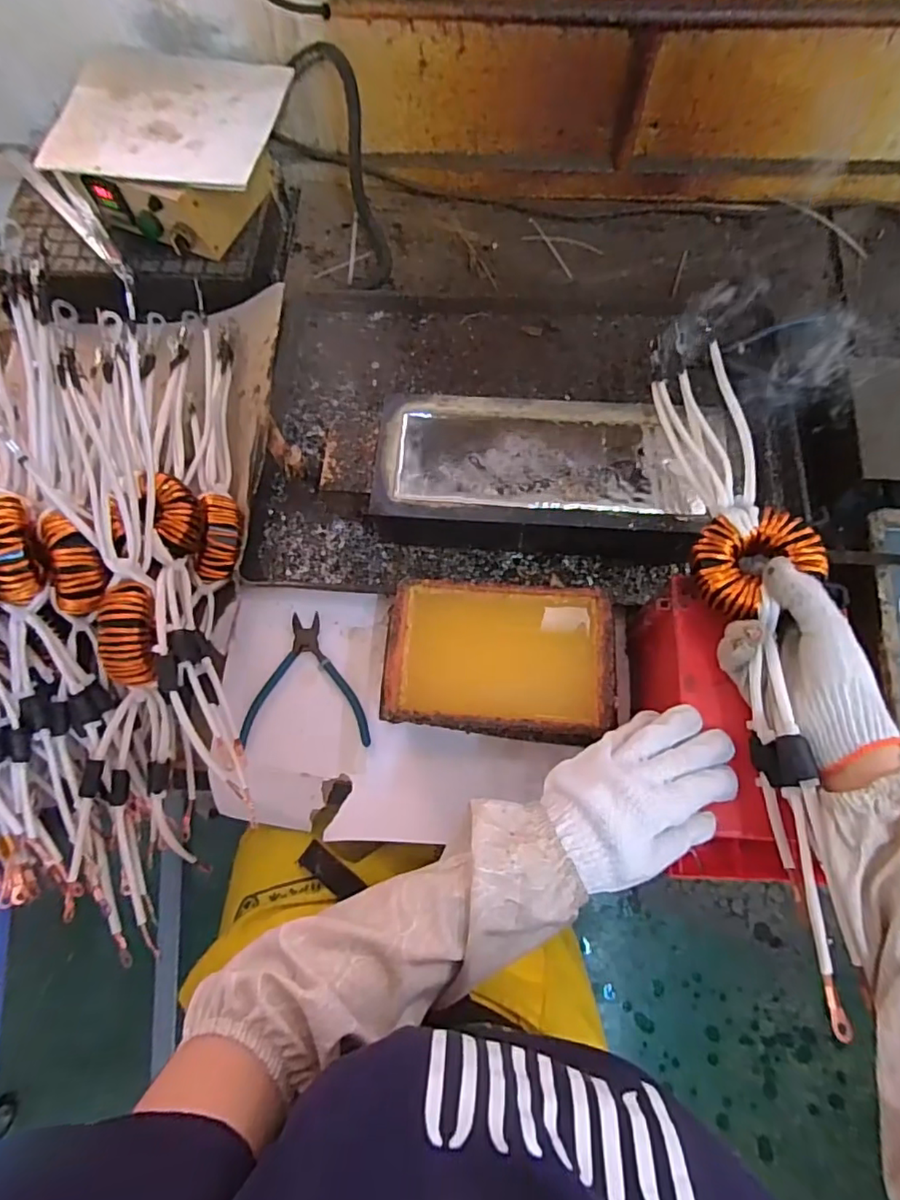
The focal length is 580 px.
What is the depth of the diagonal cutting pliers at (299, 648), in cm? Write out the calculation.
Edge pixels: (318, 614), (243, 749)
True size parallel to the image plane ≈ 15.5 cm
Apparent size = √((318 - 243)² + (749 - 614)²) = 154 px
Depth = focal length · true size / apparent size = 580 · 15.5 / 154 = 58.4 cm
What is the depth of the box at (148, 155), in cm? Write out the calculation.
Edge pixels: (40, 143), (274, 184)
True size parallel to the image plane ≈ 28.7 cm
Apparent size = √((274 - 40)² + (184 - 143)²) = 238 px
Depth = focal length · true size / apparent size = 580 · 28.7 / 238 = 69.9 cm
